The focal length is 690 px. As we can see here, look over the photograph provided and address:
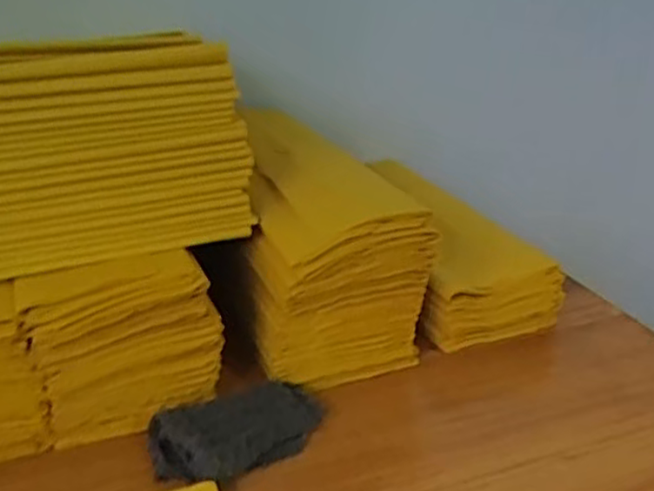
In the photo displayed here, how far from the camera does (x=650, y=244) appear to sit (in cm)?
118.6

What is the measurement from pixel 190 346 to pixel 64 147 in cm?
16.2

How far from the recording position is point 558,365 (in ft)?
1.92

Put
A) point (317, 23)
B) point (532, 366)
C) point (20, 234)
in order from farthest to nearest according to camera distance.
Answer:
point (532, 366) > point (317, 23) > point (20, 234)

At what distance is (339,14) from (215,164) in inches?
5.43

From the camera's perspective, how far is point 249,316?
1.930 ft

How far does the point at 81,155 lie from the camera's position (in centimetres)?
47.1

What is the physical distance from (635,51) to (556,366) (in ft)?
0.97

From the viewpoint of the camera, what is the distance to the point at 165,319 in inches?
19.00

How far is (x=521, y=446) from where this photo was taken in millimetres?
496

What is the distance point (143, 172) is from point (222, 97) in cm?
7.8

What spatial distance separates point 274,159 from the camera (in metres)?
0.62

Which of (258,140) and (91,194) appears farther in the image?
(258,140)

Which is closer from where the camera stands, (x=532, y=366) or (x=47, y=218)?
(x=47, y=218)

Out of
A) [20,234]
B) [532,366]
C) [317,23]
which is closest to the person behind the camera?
[20,234]

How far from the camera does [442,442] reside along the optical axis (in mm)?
502

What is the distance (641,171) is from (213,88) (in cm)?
72.6

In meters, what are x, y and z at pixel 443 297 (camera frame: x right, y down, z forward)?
(0.098, 0.043, 0.580)

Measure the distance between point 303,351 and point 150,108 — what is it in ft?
0.70

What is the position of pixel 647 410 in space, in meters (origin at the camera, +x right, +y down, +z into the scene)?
(0.246, 0.127, 0.531)

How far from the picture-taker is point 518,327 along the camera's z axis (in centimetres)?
61.0

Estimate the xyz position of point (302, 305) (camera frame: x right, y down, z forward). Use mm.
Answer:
(-18, 44, 509)
